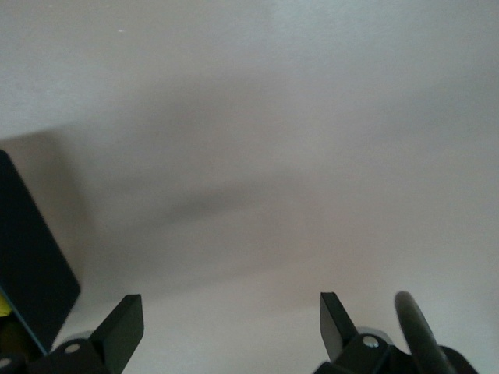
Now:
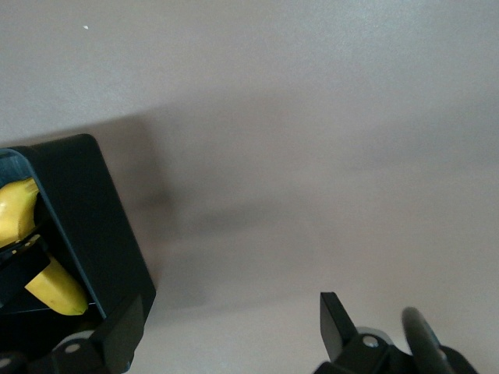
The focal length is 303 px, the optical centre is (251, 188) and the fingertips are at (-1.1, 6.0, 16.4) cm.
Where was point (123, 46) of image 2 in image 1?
[25, 70]
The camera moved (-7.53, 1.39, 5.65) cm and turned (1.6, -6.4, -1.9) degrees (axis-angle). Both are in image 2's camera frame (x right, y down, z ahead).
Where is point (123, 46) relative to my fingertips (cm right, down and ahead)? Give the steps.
Match in image 1: (25, 70)
Lens distortion: small
Without the rotation = (25, 70) rotated by (-1.6, 6.4, 1.9) degrees = (79, 81)
Parallax in x = 79 − 123 = -44 px
Pixels from centre = 79 − 251 = -172 px
Depth = (focal length × move right − pixels from centre × move ahead) ÷ parallax = (303 × (-7.53) − (-172) × 5.65) ÷ (-44) = (-2281.59 − (-971.8)) ÷ (-44) = -1309.79 ÷ (-44) = 29.8 cm
Right of the camera ≈ -12.7 cm
Down from the camera ≈ -14.1 cm
From the fingertips = (right, down, depth) − fingertips = (-12.7, -14.1, 29.8) − (-1.1, 6.0, 16.4) = (-11.6, -20.1, 13.4) cm
Would closing now pinch that exact spot? no
